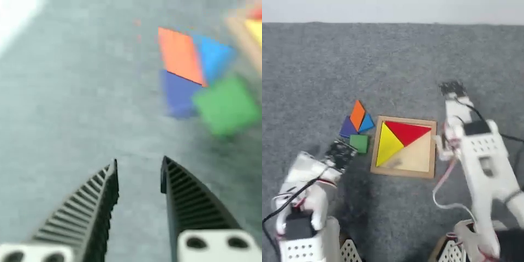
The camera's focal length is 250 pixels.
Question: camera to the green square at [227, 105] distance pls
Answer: 16.6 centimeters

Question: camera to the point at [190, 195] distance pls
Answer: 9.7 centimeters

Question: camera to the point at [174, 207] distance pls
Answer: 9.1 centimeters

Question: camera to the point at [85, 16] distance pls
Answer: 27.4 centimeters

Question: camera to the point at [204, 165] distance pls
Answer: 17.1 centimeters

